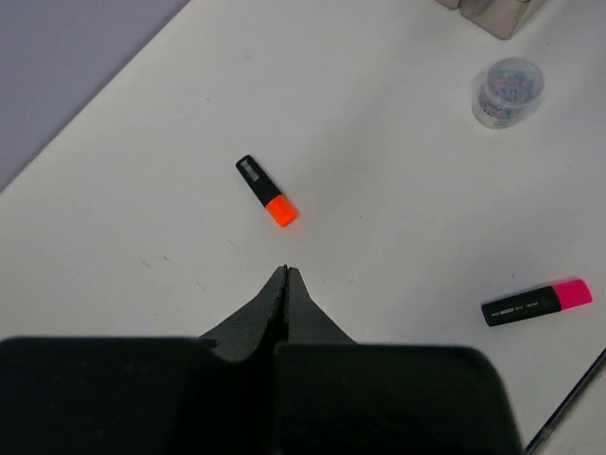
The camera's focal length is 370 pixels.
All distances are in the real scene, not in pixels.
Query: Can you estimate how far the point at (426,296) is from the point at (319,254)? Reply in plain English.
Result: Roughly 130 millimeters.
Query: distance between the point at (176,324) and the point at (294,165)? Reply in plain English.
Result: approx 244 millimeters
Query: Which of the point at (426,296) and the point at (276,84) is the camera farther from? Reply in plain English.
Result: The farther one is the point at (276,84).
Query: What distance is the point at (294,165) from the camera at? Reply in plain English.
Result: 472 millimeters or so.
